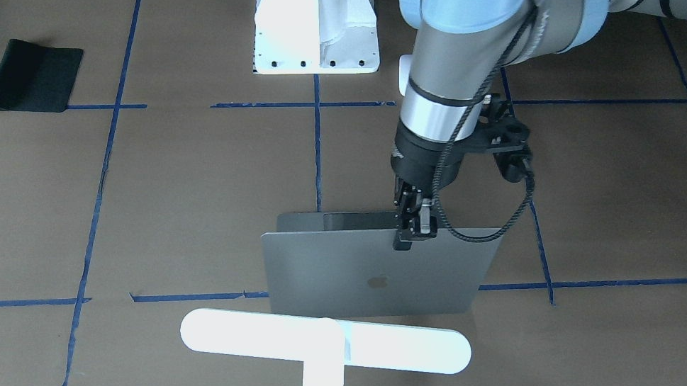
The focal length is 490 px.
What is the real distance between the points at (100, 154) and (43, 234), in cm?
17.8
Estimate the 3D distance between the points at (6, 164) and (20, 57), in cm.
25.7
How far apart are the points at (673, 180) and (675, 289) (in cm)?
23.2
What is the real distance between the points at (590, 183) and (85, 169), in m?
0.97
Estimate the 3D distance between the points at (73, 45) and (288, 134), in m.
0.51
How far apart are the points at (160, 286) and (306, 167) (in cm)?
33.7
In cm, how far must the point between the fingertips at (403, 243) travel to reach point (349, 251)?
6.9
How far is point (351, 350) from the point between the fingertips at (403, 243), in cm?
19.9
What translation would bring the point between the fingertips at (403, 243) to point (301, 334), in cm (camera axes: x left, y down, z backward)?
11.3, 8.4, 15.7
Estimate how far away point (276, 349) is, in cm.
46.3
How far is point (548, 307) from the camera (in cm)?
84.4
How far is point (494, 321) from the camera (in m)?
0.83
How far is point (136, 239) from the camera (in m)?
0.86
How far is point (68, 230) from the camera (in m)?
0.86
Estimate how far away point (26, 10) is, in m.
1.07
